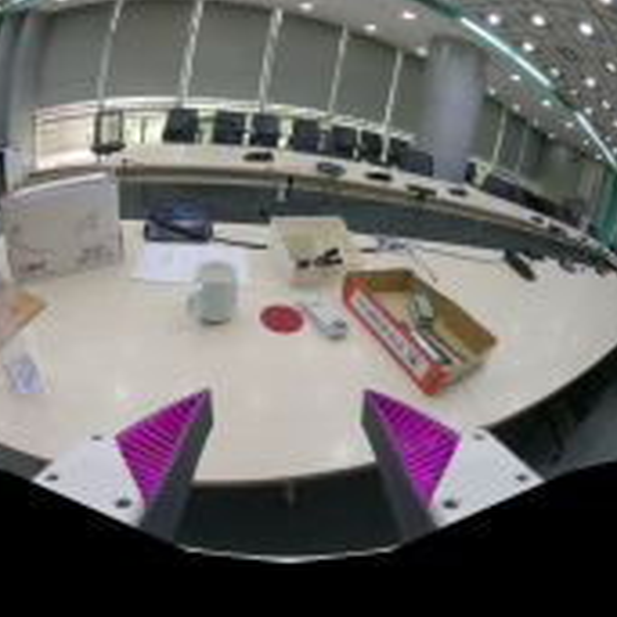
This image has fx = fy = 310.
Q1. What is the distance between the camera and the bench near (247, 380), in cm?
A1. ~51.2 centimetres

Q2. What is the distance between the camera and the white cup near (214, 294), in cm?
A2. ~56.2 centimetres

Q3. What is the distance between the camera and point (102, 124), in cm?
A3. ~345.1 centimetres

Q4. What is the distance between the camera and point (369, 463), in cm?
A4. ~42.3 centimetres

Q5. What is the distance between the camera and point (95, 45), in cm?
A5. ~255.6 centimetres

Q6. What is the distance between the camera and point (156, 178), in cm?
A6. ~166.9 centimetres

